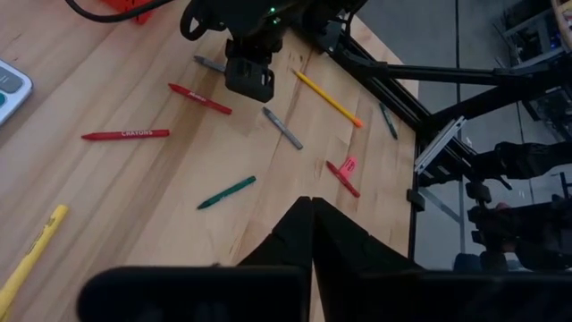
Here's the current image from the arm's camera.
depth margin the pink eraser at (349, 165) over the red crayon at (126, 134) (m) ... 0.20
depth reading for the pencil at (329, 98) (m) ... 0.54
distance camera to the green crayon at (225, 191) (m) ... 0.37
excess range of the grey stick at (281, 127) relative to the spot at (93, 226) (m) ... 0.17
the spot at (146, 283) depth value (m) ... 0.03
the pencil at (329, 98)–the pink eraser at (349, 165) distance (m) ... 0.13
straight-line distance the green crayon at (225, 191) to the grey stick at (281, 127) (m) ... 0.14
d(the spot at (146, 283), the red crayon at (126, 134)) (m) ... 0.33
